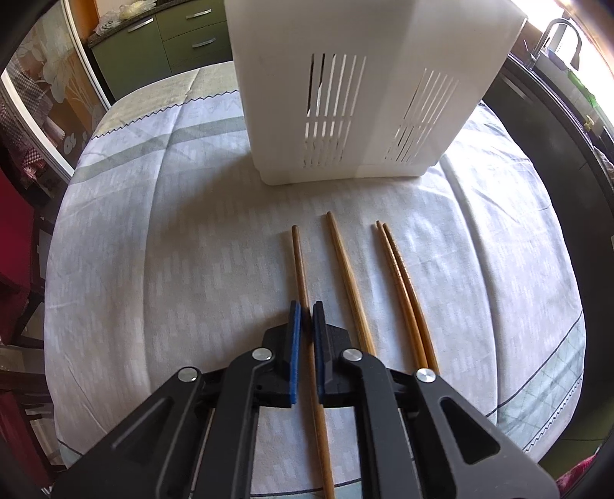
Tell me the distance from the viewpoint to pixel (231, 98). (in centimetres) I'd say 20.0cm.
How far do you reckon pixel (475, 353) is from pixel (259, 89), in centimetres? It comes to 20.3cm.
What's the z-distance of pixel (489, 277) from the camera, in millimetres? Approximately 142mm.
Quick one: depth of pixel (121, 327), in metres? Somewhere near 0.118m.
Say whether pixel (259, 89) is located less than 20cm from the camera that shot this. yep
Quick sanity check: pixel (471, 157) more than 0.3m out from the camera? nope
